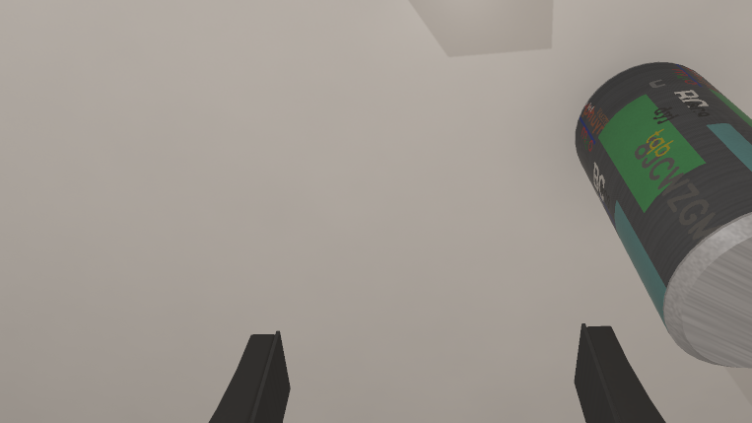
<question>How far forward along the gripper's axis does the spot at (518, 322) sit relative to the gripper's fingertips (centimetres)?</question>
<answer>17.0 centimetres</answer>
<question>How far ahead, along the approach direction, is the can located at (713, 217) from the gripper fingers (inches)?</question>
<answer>2.1 inches</answer>
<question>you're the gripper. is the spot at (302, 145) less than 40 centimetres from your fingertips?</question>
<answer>yes</answer>
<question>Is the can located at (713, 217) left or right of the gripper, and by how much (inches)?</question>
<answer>right: 3.3 inches</answer>
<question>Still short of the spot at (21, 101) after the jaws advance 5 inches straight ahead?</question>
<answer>yes</answer>
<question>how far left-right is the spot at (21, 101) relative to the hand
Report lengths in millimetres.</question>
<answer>left: 181 millimetres</answer>
